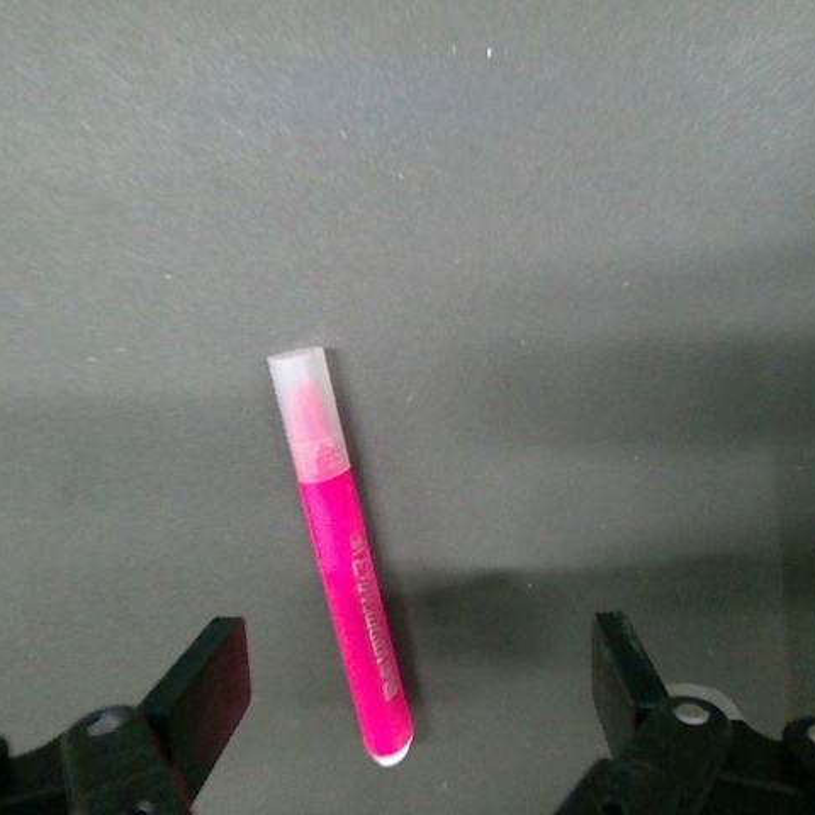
Tell me how wide the pink marker located at (301,377) is. (Unit: millimeters)
15 millimeters
Please tell me the depth of the pink marker located at (301,377) as seen from the camera. (Unit: millimeters)
184 millimeters
